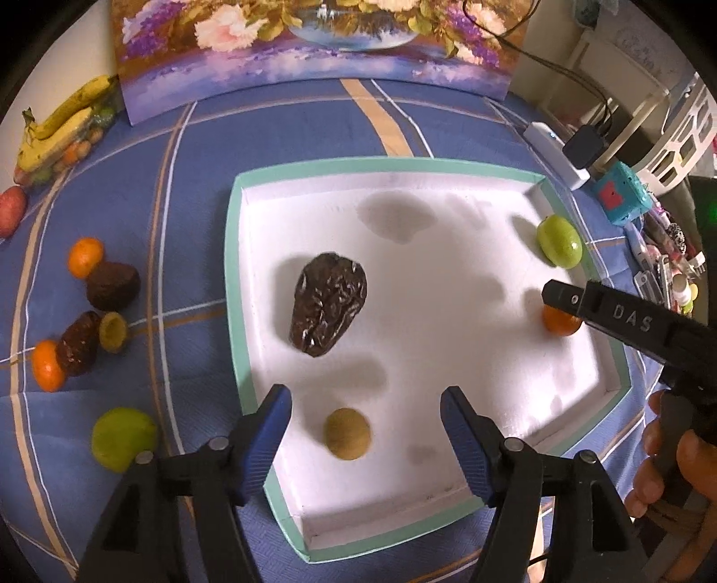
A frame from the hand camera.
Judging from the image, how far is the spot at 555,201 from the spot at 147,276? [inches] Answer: Around 14.5 inches.
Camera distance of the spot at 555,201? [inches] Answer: Around 8.4 inches.
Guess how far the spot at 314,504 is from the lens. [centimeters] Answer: Around 12.6 centimeters.
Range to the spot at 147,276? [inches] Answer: Around 5.9 inches.
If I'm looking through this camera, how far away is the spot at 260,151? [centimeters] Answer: Around 19.6 centimeters.
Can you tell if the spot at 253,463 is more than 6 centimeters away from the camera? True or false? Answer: True.
